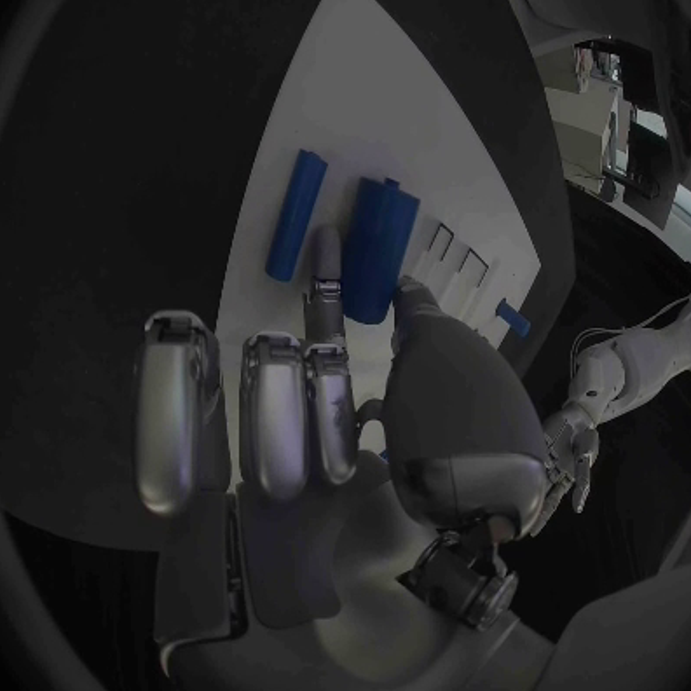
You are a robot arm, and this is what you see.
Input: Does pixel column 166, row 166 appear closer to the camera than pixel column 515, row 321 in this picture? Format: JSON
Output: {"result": true}
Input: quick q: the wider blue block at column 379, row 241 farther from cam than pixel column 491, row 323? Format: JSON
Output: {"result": false}
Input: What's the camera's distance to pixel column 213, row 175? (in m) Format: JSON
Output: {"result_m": 0.086}
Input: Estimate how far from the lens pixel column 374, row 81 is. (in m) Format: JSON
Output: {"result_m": 0.089}
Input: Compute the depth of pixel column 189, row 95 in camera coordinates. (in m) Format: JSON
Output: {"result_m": 0.064}
